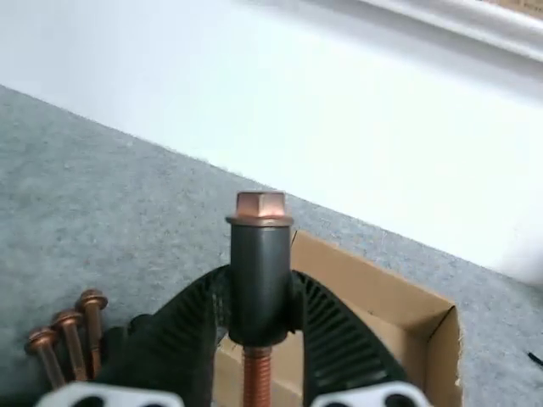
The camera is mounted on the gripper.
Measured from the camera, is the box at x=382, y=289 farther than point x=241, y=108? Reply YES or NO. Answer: NO.
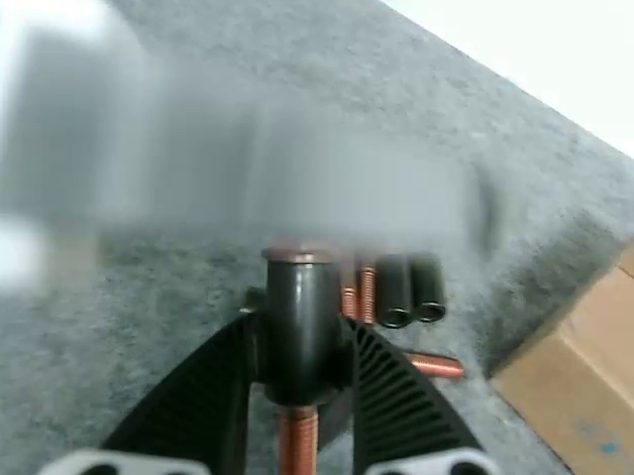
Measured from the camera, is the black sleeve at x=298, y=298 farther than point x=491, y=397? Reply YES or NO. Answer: NO.
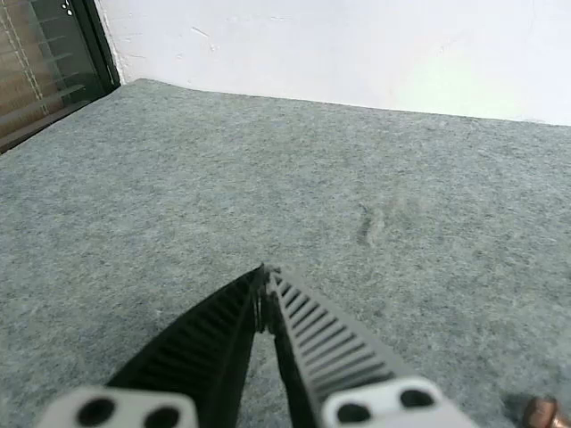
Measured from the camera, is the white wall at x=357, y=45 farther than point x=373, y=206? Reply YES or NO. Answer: YES.
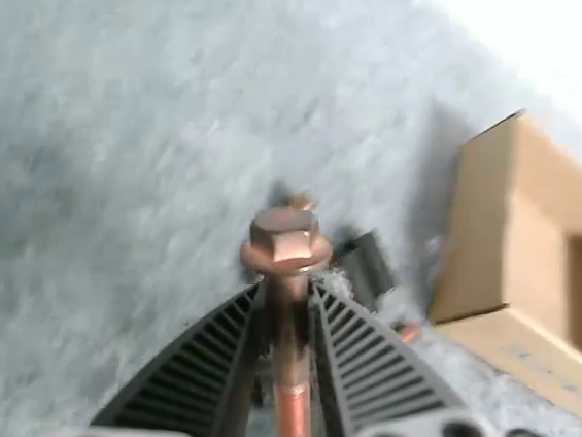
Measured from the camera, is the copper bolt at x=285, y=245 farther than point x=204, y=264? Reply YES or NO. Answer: NO.
